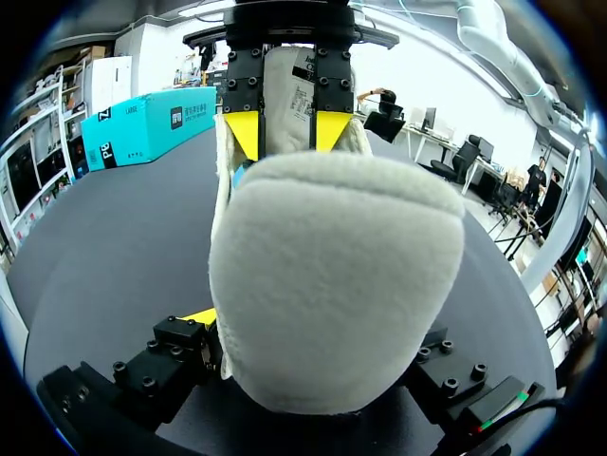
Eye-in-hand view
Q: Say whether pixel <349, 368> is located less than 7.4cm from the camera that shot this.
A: yes
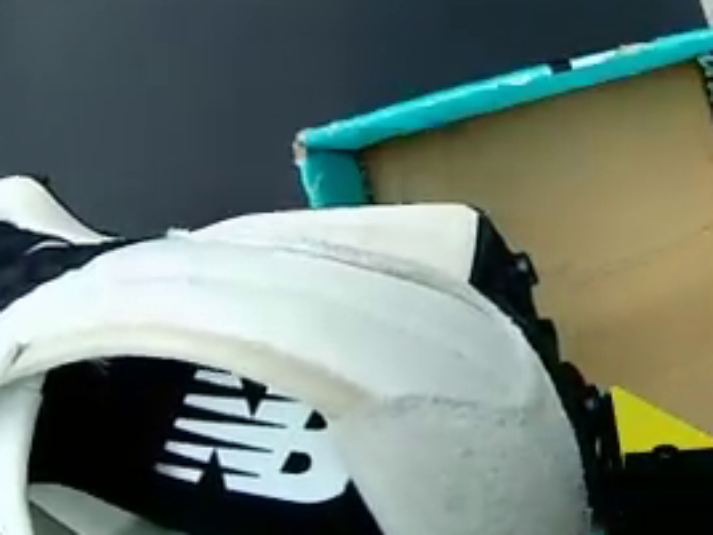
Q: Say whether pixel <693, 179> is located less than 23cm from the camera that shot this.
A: no
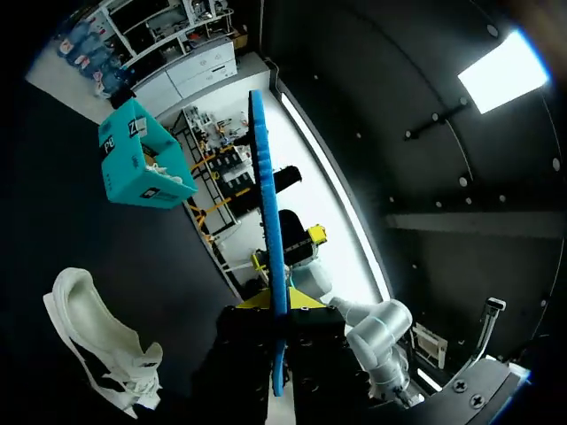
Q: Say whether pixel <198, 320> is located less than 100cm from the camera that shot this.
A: yes
